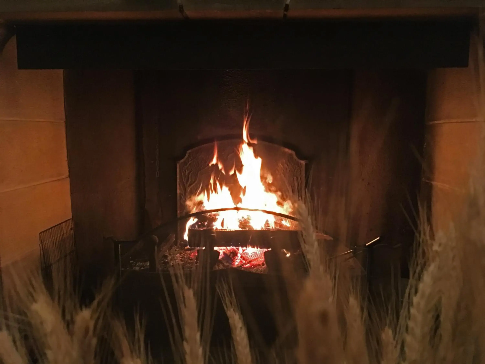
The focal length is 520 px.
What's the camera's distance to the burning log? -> 2.1m.
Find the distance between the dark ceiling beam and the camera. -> 1.7m.
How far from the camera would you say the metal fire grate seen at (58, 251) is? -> 2.0m.
